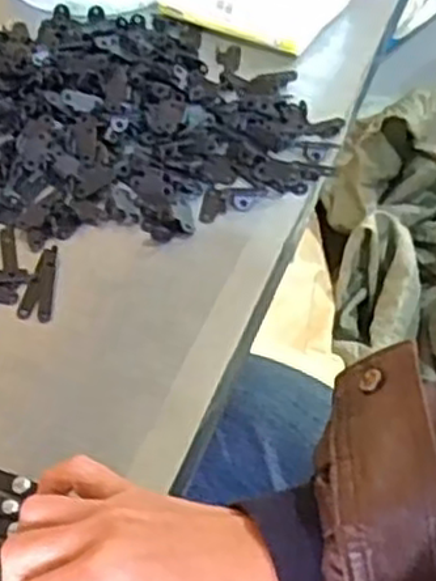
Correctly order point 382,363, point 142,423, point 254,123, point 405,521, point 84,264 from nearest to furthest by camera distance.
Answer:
point 405,521 → point 382,363 → point 142,423 → point 84,264 → point 254,123

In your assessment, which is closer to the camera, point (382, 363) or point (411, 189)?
point (382, 363)

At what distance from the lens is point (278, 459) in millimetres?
623

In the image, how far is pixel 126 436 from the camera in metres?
0.44

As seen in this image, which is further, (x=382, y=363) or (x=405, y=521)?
(x=382, y=363)

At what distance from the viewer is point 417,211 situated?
1535 mm

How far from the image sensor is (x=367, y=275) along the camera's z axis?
1445 millimetres

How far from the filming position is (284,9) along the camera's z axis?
2.062 feet

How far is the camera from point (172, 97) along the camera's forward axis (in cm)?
59.9

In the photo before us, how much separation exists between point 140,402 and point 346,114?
0.864ft

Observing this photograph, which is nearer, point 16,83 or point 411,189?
point 16,83

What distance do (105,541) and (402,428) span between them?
12.6 centimetres

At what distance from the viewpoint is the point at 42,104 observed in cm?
58.7

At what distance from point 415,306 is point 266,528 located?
1063mm

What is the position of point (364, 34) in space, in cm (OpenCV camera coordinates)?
(10.8, -18.9, 66.8)

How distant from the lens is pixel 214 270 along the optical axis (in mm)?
511

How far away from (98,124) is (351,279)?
36.49 inches

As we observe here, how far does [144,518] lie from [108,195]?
256mm

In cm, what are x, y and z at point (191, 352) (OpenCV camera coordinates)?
(-1.4, 3.3, 46.6)

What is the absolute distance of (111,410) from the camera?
445mm

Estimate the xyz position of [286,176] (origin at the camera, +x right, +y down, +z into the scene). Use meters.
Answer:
(0.042, -0.072, 0.559)

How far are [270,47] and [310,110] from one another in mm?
75

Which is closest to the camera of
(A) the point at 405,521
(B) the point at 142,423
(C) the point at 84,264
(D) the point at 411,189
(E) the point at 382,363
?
(A) the point at 405,521
